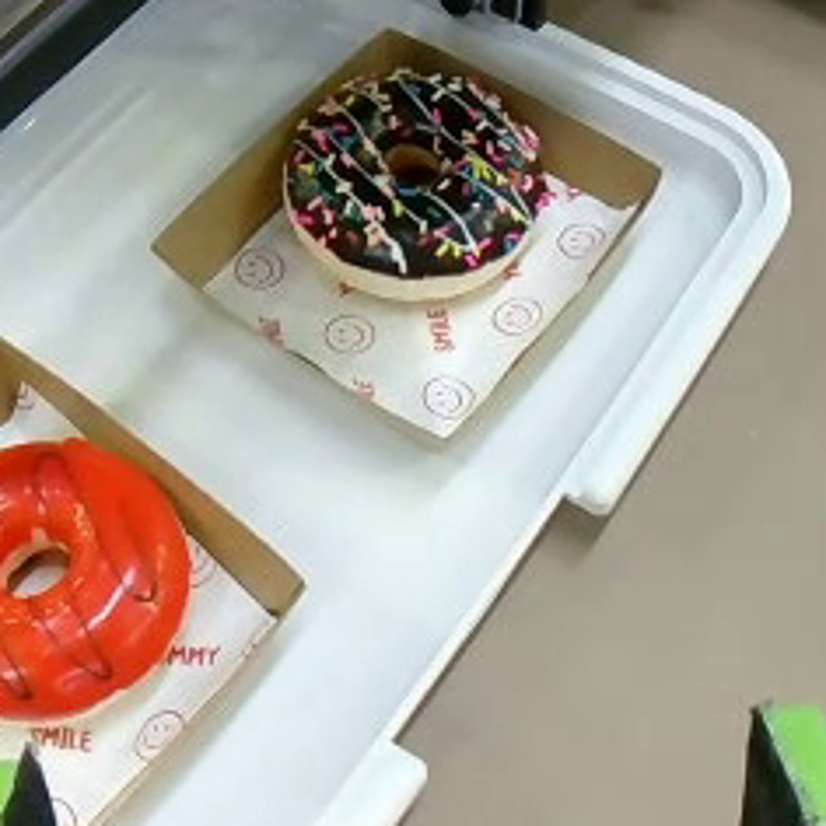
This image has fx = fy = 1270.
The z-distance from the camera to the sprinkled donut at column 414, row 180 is 450 millimetres.
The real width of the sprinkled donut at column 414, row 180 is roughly 91 millimetres.
